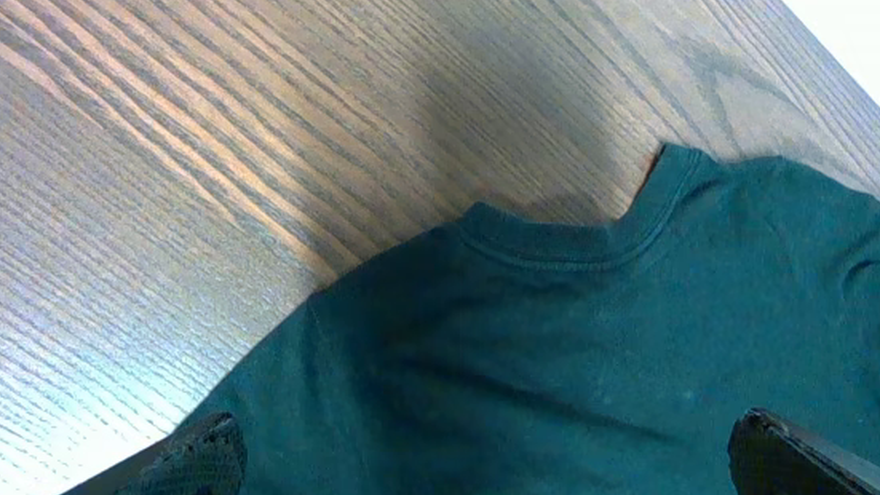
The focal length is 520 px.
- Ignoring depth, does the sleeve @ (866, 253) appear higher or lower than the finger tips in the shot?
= Higher
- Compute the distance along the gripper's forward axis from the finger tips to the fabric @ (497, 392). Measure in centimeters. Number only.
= 12.5
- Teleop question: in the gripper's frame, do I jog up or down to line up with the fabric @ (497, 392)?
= down
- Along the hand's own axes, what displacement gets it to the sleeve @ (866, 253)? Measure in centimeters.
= 26.5 to the right, 8.6 down, 25.5 forward
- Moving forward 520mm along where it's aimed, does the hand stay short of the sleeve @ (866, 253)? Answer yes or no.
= No
